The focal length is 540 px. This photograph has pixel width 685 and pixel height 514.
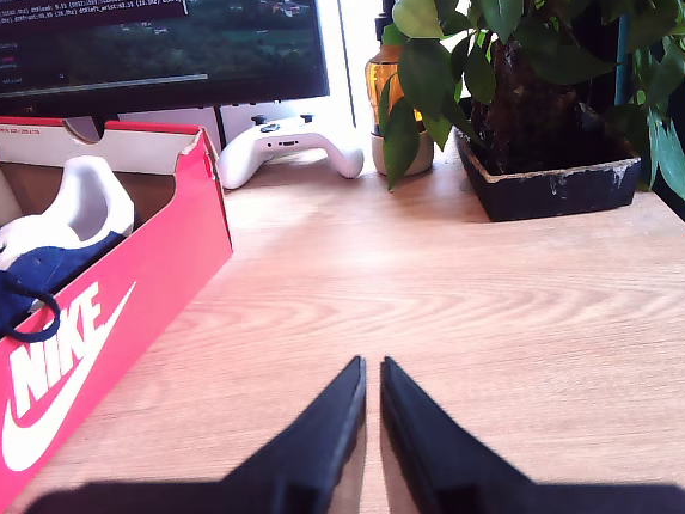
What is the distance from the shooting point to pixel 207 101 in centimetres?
45.9

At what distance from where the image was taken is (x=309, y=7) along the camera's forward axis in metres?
0.407

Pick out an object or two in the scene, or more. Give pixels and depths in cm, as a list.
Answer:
- white game controller (287, 145): 58.5 cm
- red shoebox (104, 314): 32.3 cm
- potted plant (546, 77): 40.6 cm
- blue shoe (32, 262): 30.3 cm

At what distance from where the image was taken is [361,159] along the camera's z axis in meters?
0.556

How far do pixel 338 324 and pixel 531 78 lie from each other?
264 millimetres

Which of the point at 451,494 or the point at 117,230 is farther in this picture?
the point at 117,230

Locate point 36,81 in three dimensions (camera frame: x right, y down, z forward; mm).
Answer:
(-262, -150, 478)

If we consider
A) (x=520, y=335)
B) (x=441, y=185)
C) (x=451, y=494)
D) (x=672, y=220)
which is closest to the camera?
(x=451, y=494)

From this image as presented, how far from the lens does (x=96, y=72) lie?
0.463 m

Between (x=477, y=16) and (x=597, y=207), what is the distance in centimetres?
17.6

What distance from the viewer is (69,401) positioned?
12.03 inches

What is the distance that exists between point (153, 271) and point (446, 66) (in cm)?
26.1

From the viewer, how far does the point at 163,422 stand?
1.009ft

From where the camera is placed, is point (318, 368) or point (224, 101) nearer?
point (318, 368)

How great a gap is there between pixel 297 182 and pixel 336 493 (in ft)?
1.646

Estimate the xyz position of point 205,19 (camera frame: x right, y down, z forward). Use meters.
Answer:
(-0.106, -0.183, 0.425)

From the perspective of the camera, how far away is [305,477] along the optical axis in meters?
0.079

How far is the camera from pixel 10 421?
0.268 metres
